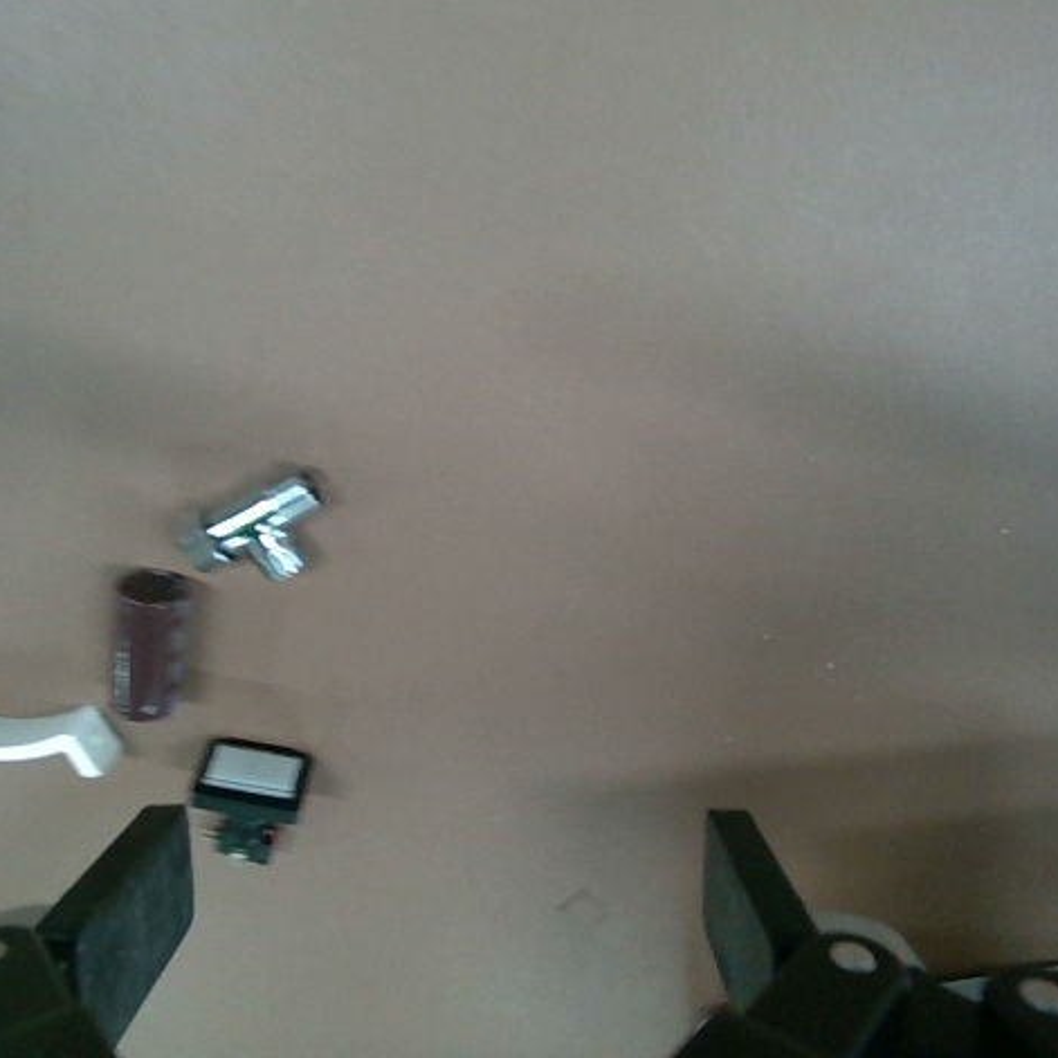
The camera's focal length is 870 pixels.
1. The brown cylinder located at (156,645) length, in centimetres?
That's around 6.7 centimetres.
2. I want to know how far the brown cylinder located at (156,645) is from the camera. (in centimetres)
That's 36.7 centimetres.
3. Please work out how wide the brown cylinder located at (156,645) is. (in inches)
About 1.4 inches, judging by the image.
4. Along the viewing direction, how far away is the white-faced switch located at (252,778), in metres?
The white-faced switch located at (252,778) sits about 0.396 metres away.
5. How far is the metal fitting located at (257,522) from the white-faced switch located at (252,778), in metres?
0.125 metres
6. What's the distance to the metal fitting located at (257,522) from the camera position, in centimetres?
Depth: 35.2 centimetres.
